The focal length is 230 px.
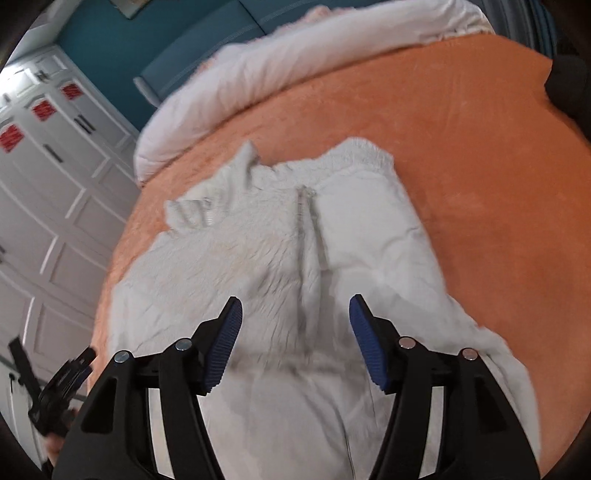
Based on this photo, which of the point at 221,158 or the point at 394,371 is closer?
the point at 394,371

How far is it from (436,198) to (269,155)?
0.305m

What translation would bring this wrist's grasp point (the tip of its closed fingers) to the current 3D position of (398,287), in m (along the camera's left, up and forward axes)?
(-0.064, 0.006, 0.001)

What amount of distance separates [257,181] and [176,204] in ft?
0.605

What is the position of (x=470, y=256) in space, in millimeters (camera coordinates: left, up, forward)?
(-145, -14, 146)

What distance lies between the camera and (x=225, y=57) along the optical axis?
862 millimetres

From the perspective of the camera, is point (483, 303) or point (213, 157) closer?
point (483, 303)

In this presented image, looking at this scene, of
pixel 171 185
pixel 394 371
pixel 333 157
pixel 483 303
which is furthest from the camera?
pixel 171 185

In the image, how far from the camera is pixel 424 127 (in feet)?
0.813

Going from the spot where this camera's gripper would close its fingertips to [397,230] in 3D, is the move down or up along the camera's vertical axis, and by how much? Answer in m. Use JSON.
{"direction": "up", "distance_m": 0.042}

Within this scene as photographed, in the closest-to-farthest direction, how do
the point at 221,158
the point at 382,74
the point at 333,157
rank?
the point at 333,157, the point at 382,74, the point at 221,158

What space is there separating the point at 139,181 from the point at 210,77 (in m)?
0.610

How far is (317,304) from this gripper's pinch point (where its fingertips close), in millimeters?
23

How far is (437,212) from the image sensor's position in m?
0.182

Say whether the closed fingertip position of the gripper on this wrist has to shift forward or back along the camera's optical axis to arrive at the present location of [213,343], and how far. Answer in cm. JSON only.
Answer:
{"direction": "back", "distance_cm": 5.2}

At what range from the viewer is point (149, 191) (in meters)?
0.793

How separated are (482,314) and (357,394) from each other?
0.356ft

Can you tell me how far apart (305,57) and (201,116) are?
0.422 m

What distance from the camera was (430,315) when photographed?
11.2 centimetres

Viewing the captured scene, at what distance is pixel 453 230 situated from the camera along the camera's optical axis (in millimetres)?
165

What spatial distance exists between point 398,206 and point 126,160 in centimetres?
206.4

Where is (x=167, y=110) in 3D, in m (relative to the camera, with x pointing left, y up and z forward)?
(0.515, 0.521, 0.701)

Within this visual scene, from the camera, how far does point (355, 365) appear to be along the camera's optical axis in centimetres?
12.1

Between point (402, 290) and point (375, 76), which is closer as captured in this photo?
point (402, 290)

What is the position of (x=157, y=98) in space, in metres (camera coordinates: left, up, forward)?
(1.054, 1.088, 1.253)

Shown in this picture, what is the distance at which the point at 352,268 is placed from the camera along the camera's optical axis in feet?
0.501

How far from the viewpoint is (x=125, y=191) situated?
1.351m
